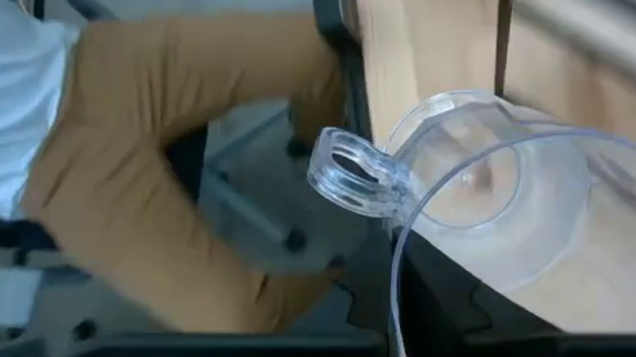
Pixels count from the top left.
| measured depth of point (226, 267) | 64.9 cm |
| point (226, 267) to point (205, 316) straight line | 7.6 cm |
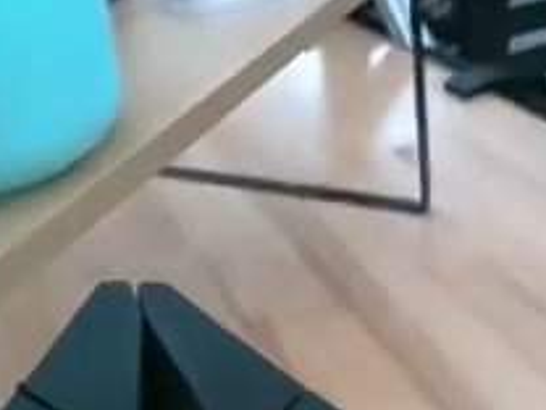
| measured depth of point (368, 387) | 37.2 cm |
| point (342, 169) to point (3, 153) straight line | 34.2 cm |
